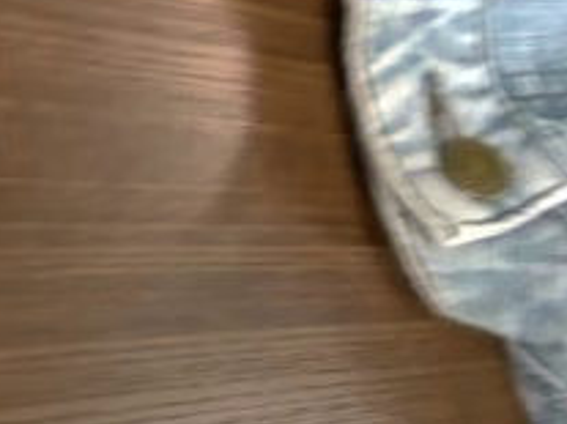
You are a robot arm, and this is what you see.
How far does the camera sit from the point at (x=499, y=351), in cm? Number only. 28.0
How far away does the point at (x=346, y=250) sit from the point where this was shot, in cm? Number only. 23.2
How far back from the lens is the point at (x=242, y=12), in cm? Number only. 20.1
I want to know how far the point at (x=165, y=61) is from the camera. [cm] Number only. 18.9
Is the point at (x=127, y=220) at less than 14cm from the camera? no
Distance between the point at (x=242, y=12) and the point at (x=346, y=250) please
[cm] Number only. 6.8
